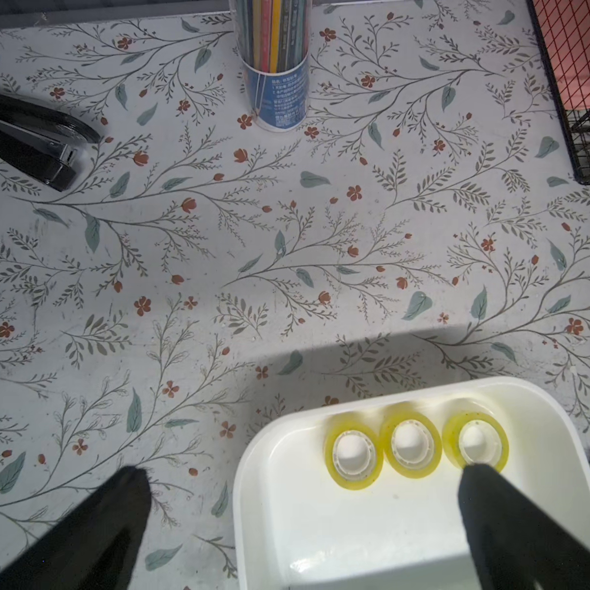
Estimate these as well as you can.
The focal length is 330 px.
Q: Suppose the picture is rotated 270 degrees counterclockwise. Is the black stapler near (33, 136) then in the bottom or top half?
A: top
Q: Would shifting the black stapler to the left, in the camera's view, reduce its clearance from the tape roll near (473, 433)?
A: no
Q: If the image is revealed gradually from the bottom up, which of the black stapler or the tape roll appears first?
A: the tape roll
